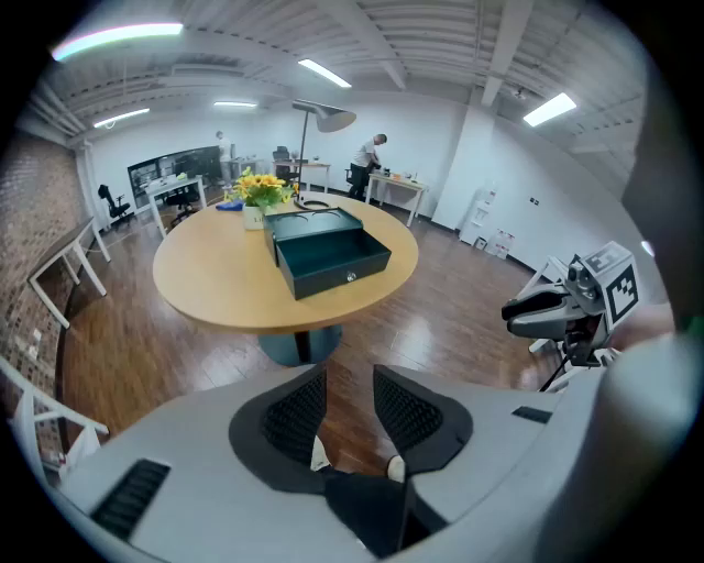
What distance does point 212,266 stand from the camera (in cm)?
31.6

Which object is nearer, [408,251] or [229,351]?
[408,251]

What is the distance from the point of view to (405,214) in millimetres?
3304

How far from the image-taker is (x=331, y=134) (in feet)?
10.684

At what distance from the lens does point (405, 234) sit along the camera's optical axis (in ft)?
2.019

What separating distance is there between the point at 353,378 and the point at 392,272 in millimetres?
721

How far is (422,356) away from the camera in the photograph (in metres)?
1.004

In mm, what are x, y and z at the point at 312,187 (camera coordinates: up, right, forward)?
(2446, -1053, 4040)

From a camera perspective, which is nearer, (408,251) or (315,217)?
(315,217)

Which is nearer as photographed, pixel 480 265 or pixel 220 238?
pixel 220 238

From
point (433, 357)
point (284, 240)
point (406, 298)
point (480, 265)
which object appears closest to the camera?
point (284, 240)

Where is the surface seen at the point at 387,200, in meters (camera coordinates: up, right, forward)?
(1.763, 0.789, 3.482)

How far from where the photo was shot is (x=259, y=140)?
3.927 metres

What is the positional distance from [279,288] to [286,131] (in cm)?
555.4

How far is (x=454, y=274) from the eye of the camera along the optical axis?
1890 mm

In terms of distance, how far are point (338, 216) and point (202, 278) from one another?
374mm

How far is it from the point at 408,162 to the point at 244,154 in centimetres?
535.1

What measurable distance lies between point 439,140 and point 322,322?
4010 mm

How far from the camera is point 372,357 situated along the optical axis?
95.3 centimetres

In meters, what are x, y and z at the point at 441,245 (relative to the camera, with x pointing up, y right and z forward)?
(0.547, 1.457, 2.504)

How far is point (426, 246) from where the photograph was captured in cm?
233.3

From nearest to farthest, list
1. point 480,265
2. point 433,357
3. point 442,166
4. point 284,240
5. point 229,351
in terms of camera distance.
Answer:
point 284,240 → point 229,351 → point 433,357 → point 480,265 → point 442,166

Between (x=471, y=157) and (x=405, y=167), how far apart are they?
1.336 meters
